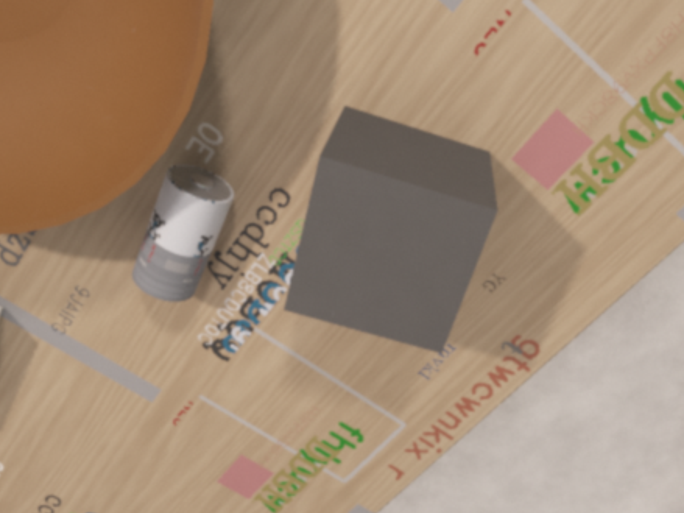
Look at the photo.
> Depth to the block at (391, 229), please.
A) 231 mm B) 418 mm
A)
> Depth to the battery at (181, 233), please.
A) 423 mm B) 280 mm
B)
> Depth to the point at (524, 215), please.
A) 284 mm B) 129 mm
A)
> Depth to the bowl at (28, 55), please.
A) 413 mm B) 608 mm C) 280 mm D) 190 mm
C)
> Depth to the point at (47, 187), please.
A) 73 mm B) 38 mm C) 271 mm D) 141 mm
C)
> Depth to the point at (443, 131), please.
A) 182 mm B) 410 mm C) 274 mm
C)
